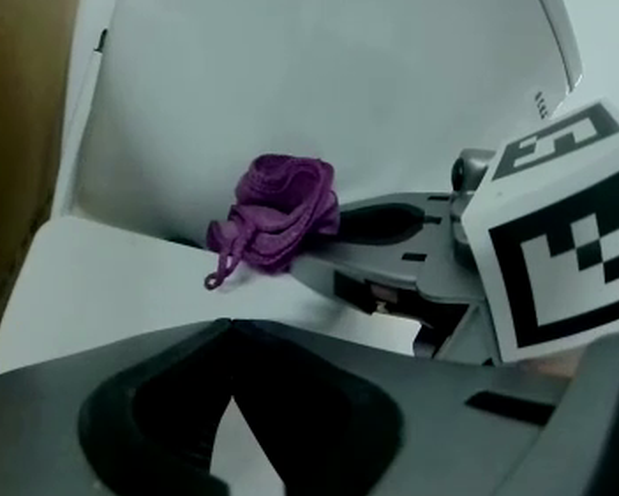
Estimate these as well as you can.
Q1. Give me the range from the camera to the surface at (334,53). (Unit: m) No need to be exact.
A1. 0.12 m

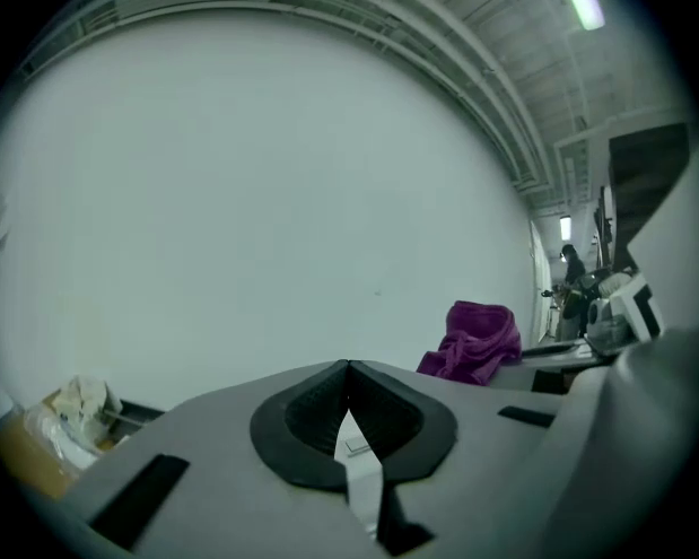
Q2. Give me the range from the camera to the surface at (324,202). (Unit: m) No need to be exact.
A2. 0.44 m

